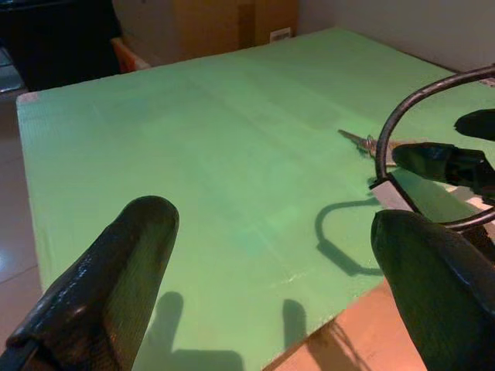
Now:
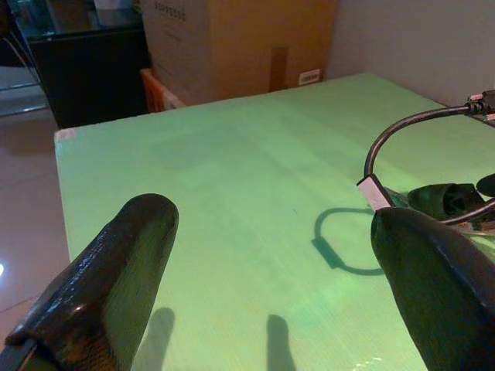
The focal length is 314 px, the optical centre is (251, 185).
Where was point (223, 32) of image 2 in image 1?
out of view
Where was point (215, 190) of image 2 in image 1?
[177, 140]
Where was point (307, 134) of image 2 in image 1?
[271, 87]
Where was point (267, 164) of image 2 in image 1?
[230, 114]
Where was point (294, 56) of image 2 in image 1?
[263, 14]
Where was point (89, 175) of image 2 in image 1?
[53, 133]
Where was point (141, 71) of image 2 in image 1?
[112, 40]
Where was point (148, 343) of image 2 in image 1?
hidden
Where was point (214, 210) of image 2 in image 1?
[175, 157]
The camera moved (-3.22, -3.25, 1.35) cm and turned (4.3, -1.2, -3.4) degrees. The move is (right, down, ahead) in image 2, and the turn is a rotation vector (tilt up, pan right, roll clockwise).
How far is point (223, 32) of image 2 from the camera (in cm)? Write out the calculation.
Match in image 1: out of view, so can't triangulate
Depth by eye ≈ 52.8 cm
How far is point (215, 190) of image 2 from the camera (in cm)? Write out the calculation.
Match in image 1: (177, 140)
Lens distortion: small
With the camera's turn undone = (177, 140) rotated by (-4.3, 1.2, 3.4) degrees = (187, 160)
Parallax in y = 160 - 190 = -30 px
Pixels from centre = 160 - 185 = -25 px
Depth = (focal length * move down - pixels from centre * move ahead) / parallax = (314 * (-3.25) - (-25) * 1.35) / (-30) = (-1020.5 - (-33.75)) / (-30) = -986.75 / (-30) = 32.9 cm
